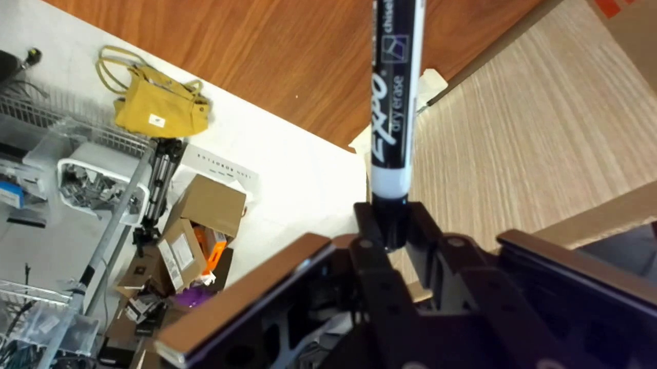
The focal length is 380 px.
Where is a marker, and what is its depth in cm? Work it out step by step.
Position in the image: (392, 112)
Opposite edges: (371, 124), (414, 125)
Size in the image = √((414 - 371)² + (125 - 124)²) = 43 px
Actual size ≈ 1.5 cm
Distance from the camera = focal length × actual size / size in the image = 380 × 1.5 / 43 = 13.3 cm
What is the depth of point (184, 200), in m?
1.454
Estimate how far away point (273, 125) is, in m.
1.345
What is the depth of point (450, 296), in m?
0.106
